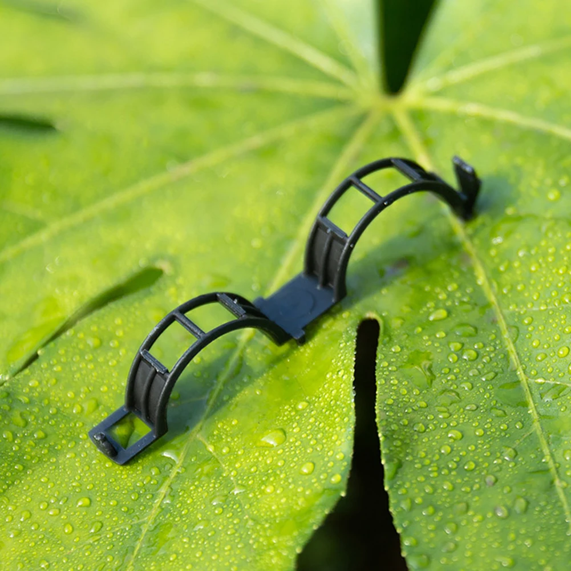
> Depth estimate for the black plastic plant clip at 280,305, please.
Roughly 12.1 cm
